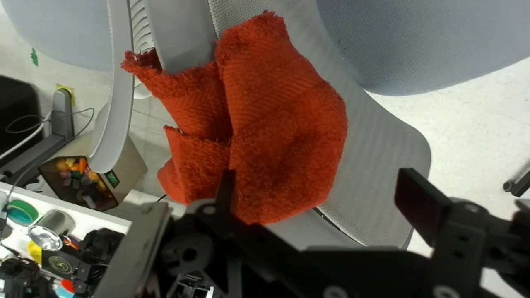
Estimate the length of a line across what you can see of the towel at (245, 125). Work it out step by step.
True size ≈ 14.7 cm
Edges: (218, 39), (277, 221)
Apparent size = √((277 - 218)² + (221 - 39)²) = 191 px
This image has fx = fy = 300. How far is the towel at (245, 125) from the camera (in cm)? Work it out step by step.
Distance from the camera = focal length · true size / apparent size = 300 · 14.7 / 191 = 23.1 cm
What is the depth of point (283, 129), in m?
0.229
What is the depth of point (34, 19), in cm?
75.9
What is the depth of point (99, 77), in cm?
133.4
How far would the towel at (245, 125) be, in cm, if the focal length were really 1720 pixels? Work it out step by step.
Distance from the camera = focal length · true size / apparent size = 1720 · 14.7 / 191 = 132.4 cm
